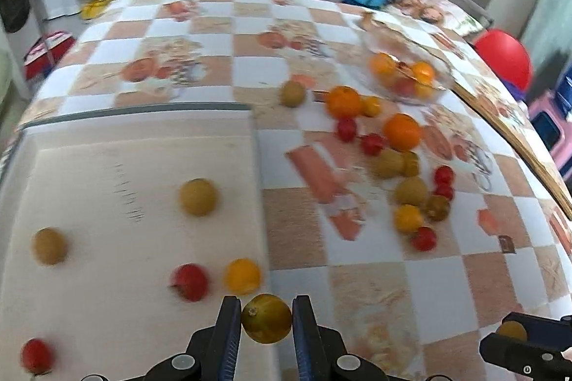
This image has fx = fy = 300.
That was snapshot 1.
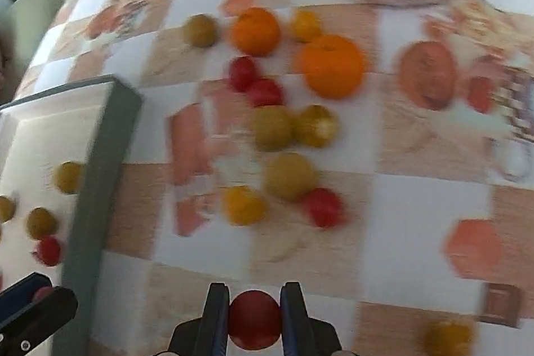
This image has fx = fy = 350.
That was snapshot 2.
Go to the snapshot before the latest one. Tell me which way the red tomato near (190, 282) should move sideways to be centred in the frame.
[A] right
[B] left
A
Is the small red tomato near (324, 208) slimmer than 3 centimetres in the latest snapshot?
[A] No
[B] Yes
B
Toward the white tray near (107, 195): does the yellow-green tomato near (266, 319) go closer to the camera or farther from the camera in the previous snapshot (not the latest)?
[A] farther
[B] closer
A
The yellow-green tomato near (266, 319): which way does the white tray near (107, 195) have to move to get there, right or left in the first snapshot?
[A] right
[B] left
A
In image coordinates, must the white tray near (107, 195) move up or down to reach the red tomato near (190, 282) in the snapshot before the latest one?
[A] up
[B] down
B
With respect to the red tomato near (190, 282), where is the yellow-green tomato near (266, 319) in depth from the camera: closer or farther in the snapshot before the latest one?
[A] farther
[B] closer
B
